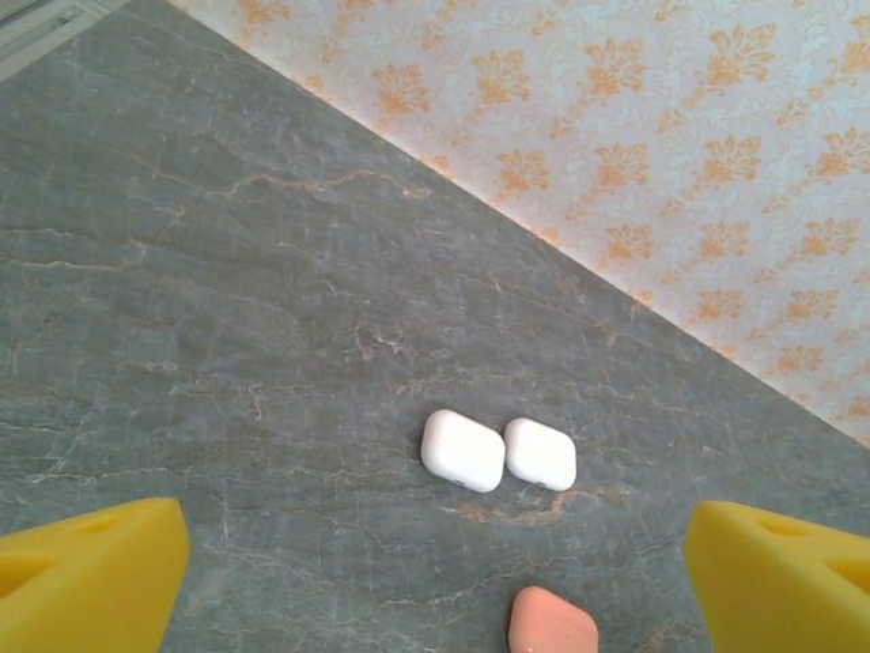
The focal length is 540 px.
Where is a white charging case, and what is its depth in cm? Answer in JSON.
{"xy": [464, 452], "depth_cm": 34.5}
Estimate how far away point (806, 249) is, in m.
0.54
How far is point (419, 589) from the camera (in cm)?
30.5
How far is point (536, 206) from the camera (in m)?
0.56
